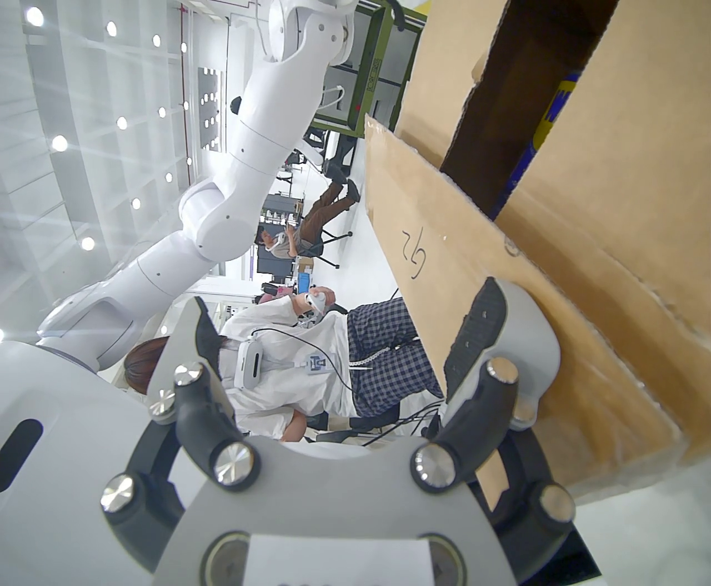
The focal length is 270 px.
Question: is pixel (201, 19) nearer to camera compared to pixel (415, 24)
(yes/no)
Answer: No

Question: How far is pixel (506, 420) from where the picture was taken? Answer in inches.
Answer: 2.5 in

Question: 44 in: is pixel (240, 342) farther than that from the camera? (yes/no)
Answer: No

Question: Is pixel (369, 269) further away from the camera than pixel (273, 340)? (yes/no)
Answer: Yes

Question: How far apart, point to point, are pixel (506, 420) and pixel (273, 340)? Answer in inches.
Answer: 36.6 in

